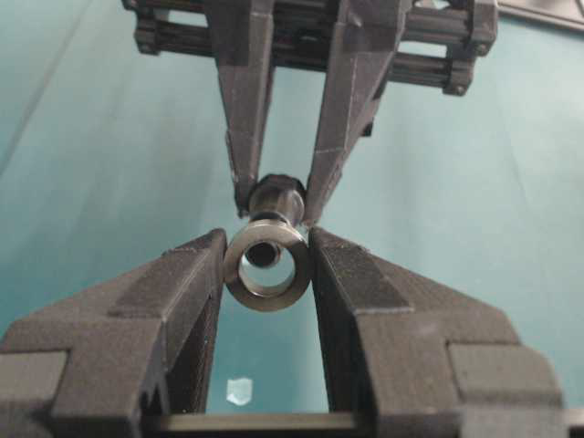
lens-to-pixel [274, 155] distance: 35 cm
range to pixel [159, 26]: 23 cm
depth gap pixel [360, 165] vs pixel [217, 33]: 16 cm
foreground pick, pixel [204, 43] vs pixel [203, 182]: pixel [204, 43]
pixel [565, 248] range from camera: 35 cm
Distance (pixel [217, 33], pixel [565, 248]): 26 cm
